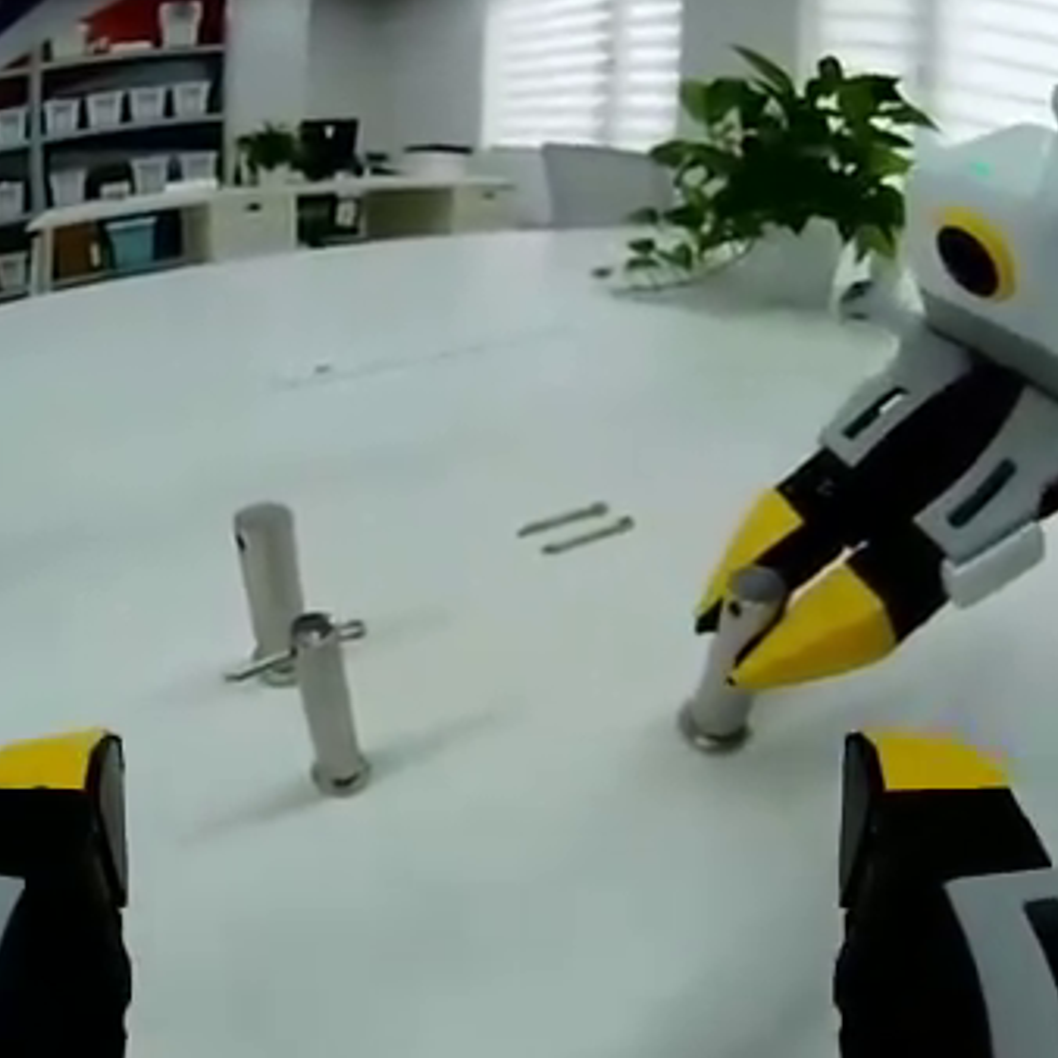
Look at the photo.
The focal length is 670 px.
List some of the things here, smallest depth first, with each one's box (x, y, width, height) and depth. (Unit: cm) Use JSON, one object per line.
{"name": "green potted plant", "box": [623, 47, 310, 260], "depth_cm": 73.8}
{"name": "white desk", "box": [28, 175, 488, 119], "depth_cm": 257.5}
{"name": "white storage bin", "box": [44, 97, 37, 41], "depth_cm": 372.4}
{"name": "white storage bin", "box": [85, 91, 40, 40], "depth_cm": 389.7}
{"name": "white storage bin", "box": [157, 0, 46, 50], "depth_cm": 392.6}
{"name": "white storage bin", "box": [128, 85, 41, 37], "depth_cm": 404.9}

